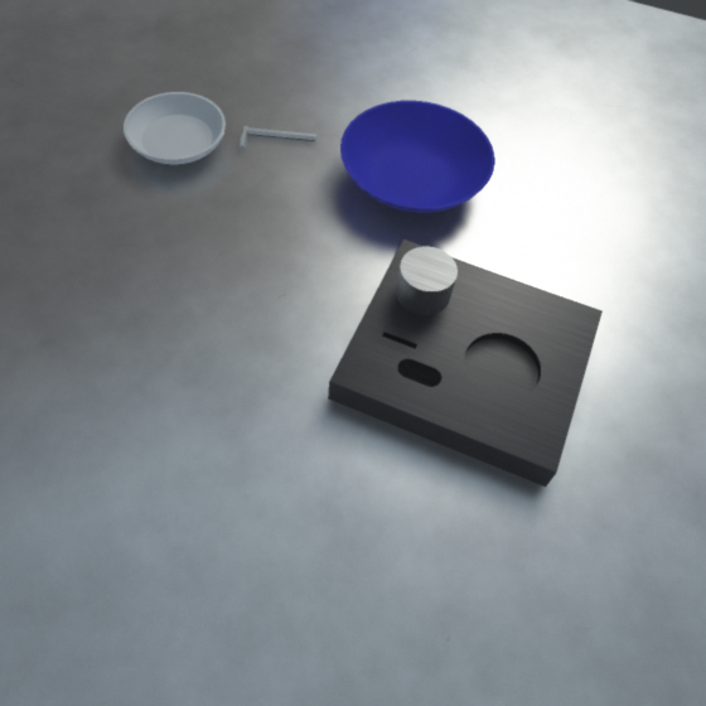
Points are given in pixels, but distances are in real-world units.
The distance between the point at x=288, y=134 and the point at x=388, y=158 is 9.4 cm.
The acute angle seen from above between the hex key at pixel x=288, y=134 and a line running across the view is 4 degrees.
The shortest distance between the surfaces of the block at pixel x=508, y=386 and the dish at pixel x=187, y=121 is 18.7 cm.
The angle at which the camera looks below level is 57 degrees.
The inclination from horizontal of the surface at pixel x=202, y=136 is 0 degrees.
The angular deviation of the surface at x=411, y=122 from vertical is 44 degrees.
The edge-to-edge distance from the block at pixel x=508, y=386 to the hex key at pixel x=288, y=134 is 15.0 cm.
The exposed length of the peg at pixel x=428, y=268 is 2.9 cm.
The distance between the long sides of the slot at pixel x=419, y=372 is 1.6 cm.
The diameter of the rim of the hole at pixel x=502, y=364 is 5.5 cm.
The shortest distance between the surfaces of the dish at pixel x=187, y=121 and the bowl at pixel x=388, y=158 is 10.3 cm.
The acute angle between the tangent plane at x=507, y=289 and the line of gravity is 90 degrees.
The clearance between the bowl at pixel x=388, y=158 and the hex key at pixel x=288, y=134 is 3.8 cm.
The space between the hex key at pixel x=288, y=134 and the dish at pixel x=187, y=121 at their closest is 1.7 cm.
